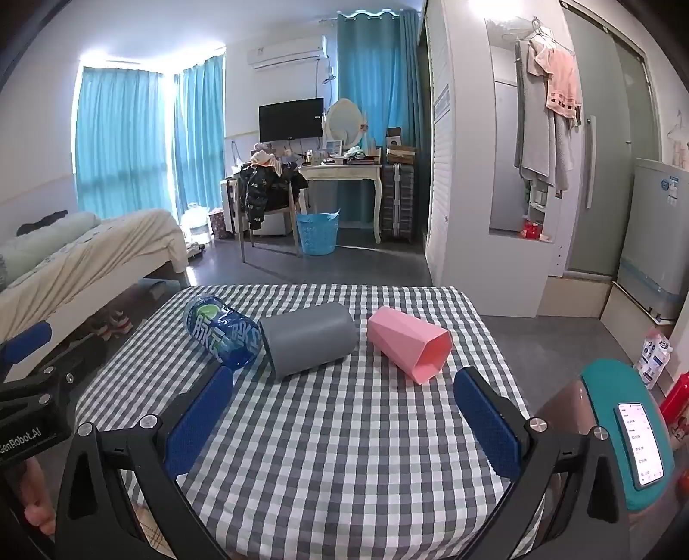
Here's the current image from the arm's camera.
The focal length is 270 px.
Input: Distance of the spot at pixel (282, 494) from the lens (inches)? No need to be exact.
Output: 7
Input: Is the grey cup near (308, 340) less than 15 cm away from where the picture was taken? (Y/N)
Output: N
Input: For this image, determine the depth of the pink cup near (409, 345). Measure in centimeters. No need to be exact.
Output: 27
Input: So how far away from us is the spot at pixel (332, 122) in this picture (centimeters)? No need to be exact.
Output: 228
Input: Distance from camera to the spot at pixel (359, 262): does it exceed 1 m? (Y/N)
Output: Y
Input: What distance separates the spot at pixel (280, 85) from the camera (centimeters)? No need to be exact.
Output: 222
